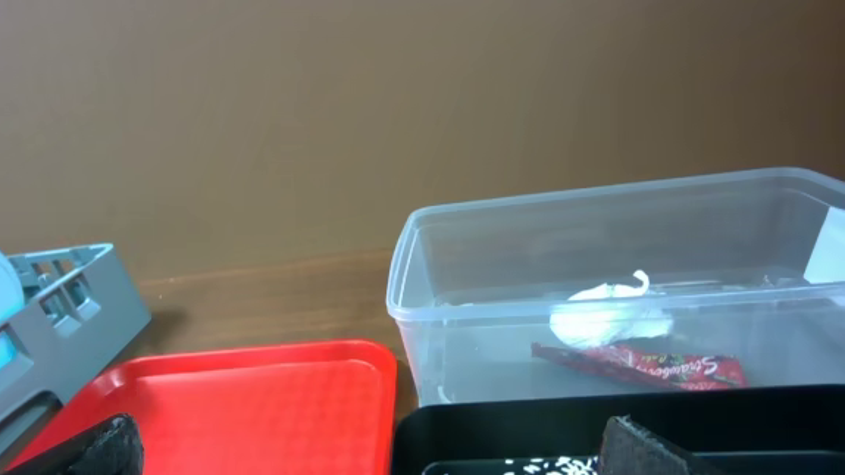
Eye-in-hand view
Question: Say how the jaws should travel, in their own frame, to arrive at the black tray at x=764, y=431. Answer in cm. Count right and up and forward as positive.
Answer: (22.5, -12.8, 13.5)

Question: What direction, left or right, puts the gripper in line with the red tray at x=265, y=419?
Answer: left

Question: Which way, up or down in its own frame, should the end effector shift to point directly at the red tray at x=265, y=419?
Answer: down

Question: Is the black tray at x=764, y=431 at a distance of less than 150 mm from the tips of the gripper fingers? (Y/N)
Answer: N.

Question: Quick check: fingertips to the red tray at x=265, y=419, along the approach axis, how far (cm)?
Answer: 22.0

